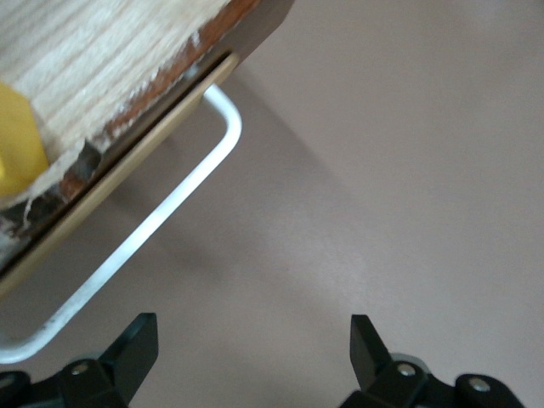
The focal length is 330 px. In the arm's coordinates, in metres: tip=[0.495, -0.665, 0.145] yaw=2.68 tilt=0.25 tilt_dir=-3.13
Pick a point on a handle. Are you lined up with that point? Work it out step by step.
Handle: pixel (167, 209)
Going straight down, the gripper lands at: (228, 277)
Error right in the picture: about -0.041 m
Error up in the picture: about 0.062 m
Picture right, in the arm's axes = (cos(yaw), sin(yaw)) = (cos(2.68), sin(2.68)) = (-0.895, 0.445)
Picture up, in the arm's axes = (-sin(yaw), cos(yaw)) = (-0.445, -0.895)
Move = error right * picture right + error up * picture up = -0.041 * (-0.895, 0.445) + 0.062 * (-0.445, -0.895) = (0.009, -0.074) m
New position = tip + move = (0.495, -0.665) + (0.009, -0.074) = (0.504, -0.739) m
Distance to move = sqrt(0.009^2 + (-0.074)^2) = 0.075 m
Lined up (within 0.02 m)? 0.075 >= 0.02, so no
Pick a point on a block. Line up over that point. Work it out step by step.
Block: pixel (17, 140)
Going straight down, the gripper lands at: (228, 277)
Error right in the picture: about -0.108 m
Error up in the picture: about 0.095 m
Picture right, in the arm's axes = (cos(yaw), sin(yaw)) = (cos(2.68), sin(2.68)) = (-0.895, 0.445)
Picture up, in the arm's axes = (-sin(yaw), cos(yaw)) = (-0.445, -0.895)
Move = error right * picture right + error up * picture up = -0.108 * (-0.895, 0.445) + 0.095 * (-0.445, -0.895) = (0.054, -0.133) m
New position = tip + move = (0.495, -0.665) + (0.054, -0.133) = (0.549, -0.798) m
Distance to move = sqrt(0.054^2 + (-0.133)^2) = 0.144 m
Lined up already (within 0.02 m)? 0.144 >= 0.02, so no
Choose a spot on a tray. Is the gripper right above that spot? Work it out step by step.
Tray: pixel (102, 50)
Going straight down, the gripper lands at: (228, 277)
Error right in the picture: about -0.078 m
Error up in the picture: about 0.153 m
Picture right, in the arm's axes = (cos(yaw), sin(yaw)) = (cos(2.68), sin(2.68)) = (-0.895, 0.445)
Picture up, in the arm's axes = (-sin(yaw), cos(yaw)) = (-0.445, -0.895)
Move = error right * picture right + error up * picture up = -0.078 * (-0.895, 0.445) + 0.153 * (-0.445, -0.895) = (0.002, -0.172) m
New position = tip + move = (0.495, -0.665) + (0.002, -0.172) = (0.497, -0.837) m
Distance to move = sqrt(0.002^2 + (-0.172)^2) = 0.172 m
Lined up (within 0.02 m)? 0.172 >= 0.02, so no
